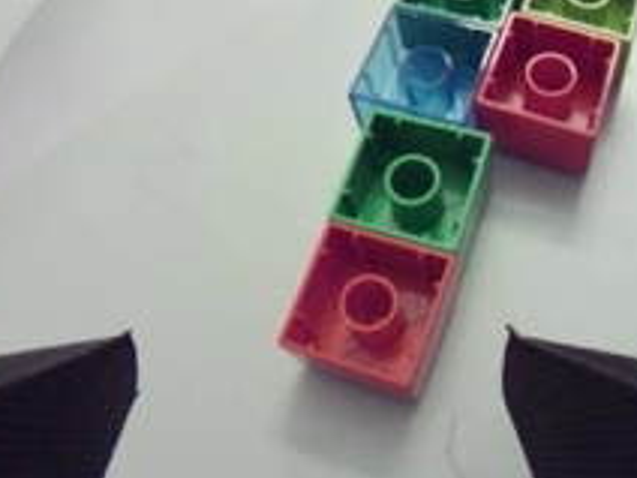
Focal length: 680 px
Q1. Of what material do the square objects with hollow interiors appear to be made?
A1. Moulded plastic

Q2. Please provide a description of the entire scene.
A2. A group of square toy bricks in red, green and translucent blue, with others partly cut off at the top edge, rests upside down on a plain, light-coloured surface. The bricks extend from the centre towards the upper right, and each fully visible one has a round tube in its hollow interior. Two dark, pointed gripper fingers reach in from the lower left and lower right.

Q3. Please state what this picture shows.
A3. The picture shows several colourful toy building bricks lying with their hollow undersides facing up on a pale surface, with dark gripper fingers at the lower edges.

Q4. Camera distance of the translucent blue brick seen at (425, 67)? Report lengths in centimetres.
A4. 17.8 cm

